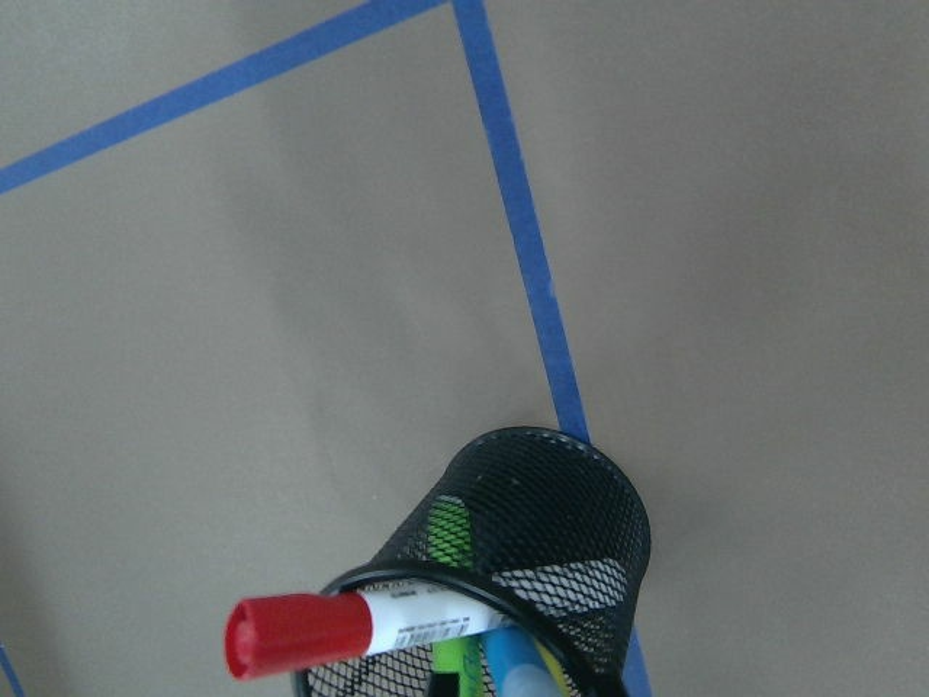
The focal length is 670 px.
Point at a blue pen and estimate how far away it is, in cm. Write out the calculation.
Position in the image: (520, 674)
Endpoints: (491, 675), (542, 658)
Apparent span = sqrt((542 - 491)^2 + (675 - 658)^2) = 54 px
Real span: about 1.3 cm
Depth = focal length * real span / apparent span = 670 * 1.3 / 54 = 16.1 cm
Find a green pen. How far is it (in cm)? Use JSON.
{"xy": [456, 657], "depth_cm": 17.0}
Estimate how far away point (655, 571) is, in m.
0.243
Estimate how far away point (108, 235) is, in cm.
29.0
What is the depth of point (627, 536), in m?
0.218
